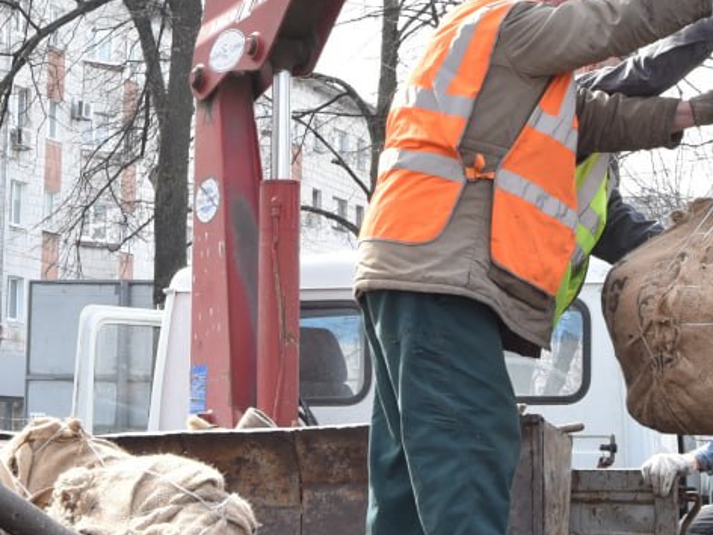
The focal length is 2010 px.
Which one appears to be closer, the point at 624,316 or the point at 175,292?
the point at 624,316

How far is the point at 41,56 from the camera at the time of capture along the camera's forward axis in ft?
58.3

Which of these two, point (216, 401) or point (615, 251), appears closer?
point (615, 251)

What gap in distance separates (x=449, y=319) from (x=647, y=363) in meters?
0.53

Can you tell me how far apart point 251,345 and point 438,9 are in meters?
7.44

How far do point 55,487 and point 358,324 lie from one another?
4.31m

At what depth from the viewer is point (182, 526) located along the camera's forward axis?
144 inches

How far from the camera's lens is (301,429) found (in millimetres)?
5431

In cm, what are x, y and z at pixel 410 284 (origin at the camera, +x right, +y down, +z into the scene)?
(12, 4, 466)

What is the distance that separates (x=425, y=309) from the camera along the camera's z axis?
4681mm

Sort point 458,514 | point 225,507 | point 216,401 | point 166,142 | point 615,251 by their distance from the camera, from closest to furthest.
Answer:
1. point 225,507
2. point 458,514
3. point 615,251
4. point 216,401
5. point 166,142

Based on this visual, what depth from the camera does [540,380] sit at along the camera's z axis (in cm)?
783

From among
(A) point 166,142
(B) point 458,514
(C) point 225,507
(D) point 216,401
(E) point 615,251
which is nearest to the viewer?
(C) point 225,507

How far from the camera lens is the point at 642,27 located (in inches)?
186

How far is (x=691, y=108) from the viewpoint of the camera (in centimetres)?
531

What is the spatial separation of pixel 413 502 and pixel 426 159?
0.82 m

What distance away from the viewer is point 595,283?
26.2 ft

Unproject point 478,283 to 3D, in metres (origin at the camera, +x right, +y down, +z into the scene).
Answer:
(0.28, 0.04, 4.66)

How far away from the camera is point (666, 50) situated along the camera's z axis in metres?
5.50

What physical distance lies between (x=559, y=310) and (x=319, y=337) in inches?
135

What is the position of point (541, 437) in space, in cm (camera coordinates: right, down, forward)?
(47, 43, 515)

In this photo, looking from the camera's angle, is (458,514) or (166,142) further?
(166,142)

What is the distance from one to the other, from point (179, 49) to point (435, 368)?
11.5 m
